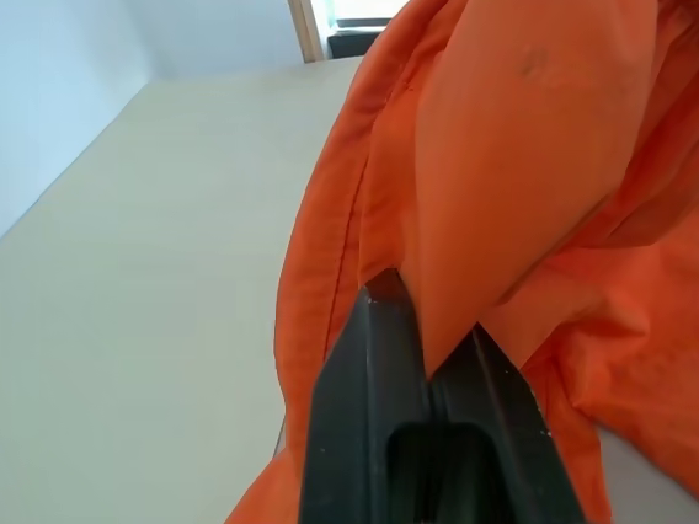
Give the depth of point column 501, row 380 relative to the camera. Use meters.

approx. 0.065 m

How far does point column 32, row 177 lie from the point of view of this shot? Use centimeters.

approx. 58.8 cm

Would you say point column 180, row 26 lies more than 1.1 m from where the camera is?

nope

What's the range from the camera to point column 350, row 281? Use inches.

approx. 4.4 in

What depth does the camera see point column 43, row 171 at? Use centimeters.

approx. 60.3 cm

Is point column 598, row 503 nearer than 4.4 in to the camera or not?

nope

